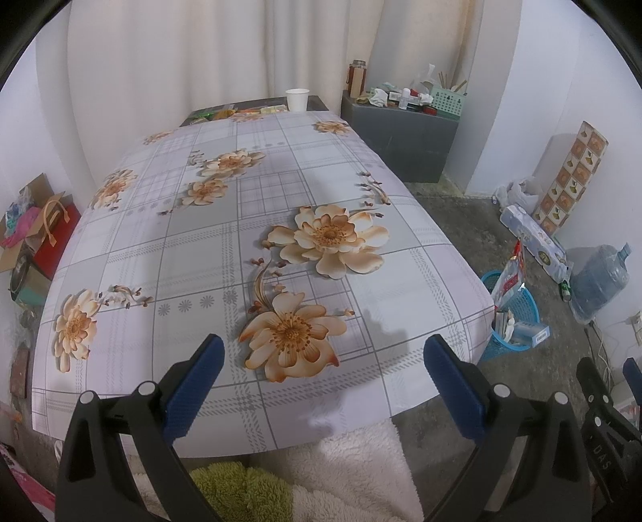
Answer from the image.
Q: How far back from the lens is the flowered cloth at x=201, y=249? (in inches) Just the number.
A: 10.8
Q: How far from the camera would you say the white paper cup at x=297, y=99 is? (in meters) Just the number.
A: 0.644
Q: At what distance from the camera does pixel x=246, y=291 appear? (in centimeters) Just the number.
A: 24.0
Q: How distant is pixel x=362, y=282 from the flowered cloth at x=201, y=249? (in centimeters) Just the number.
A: 19.2
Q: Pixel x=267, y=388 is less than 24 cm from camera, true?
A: Yes
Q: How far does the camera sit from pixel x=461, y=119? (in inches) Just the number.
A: 40.7
